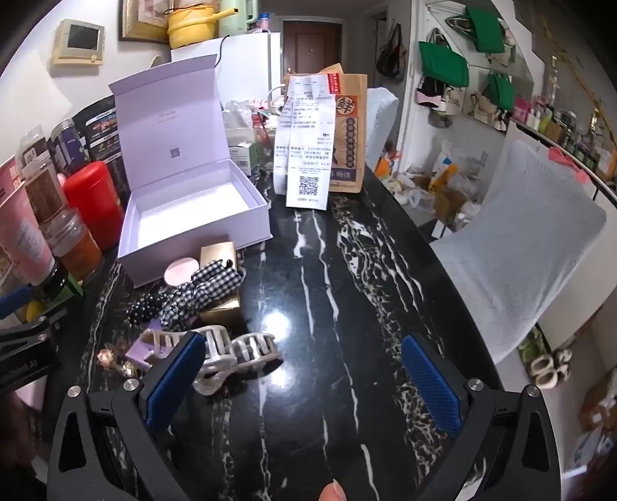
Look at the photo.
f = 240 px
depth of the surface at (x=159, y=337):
6.2in.
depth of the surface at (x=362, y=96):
12.4in.
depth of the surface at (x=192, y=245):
11.5in.
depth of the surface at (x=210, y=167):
17.2in.
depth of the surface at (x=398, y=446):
6.2in.
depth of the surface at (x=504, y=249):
21.4in.
